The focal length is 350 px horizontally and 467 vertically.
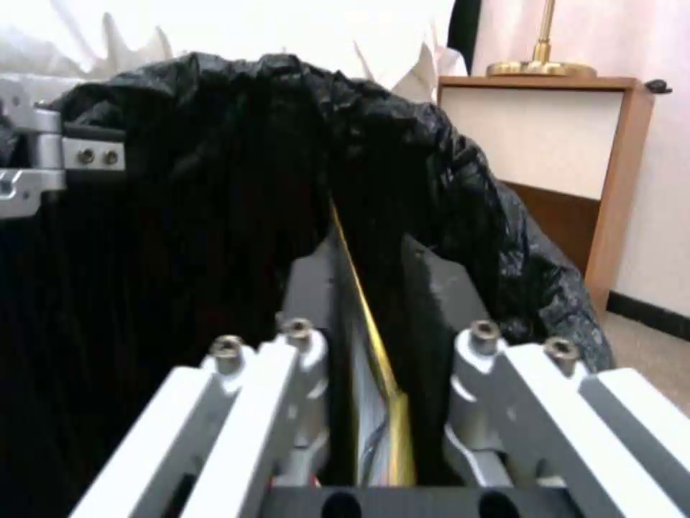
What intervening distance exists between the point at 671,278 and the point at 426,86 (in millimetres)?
726

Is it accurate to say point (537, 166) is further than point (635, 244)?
No

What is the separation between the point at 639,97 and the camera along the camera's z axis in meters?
0.654

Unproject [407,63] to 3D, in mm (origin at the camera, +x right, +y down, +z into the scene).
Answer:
(124, -295, 704)

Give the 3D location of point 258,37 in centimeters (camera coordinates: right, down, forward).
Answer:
(-13.8, -26.0, 54.8)

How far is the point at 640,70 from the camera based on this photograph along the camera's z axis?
0.892m

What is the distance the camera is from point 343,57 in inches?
27.19

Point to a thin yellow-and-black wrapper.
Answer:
[367,324]

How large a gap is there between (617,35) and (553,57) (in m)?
0.148

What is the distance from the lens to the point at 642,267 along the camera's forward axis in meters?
0.917

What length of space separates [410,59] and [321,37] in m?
0.184

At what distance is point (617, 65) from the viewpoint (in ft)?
3.035

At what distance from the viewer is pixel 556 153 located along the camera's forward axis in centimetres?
69.3

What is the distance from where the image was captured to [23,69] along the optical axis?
36.2 centimetres

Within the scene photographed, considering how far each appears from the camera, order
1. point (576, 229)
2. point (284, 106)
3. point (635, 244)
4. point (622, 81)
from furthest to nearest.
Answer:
point (635, 244) → point (576, 229) → point (622, 81) → point (284, 106)

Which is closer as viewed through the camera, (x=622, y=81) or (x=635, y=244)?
(x=622, y=81)

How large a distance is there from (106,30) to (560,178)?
765 mm

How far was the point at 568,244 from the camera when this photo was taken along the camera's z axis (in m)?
0.723
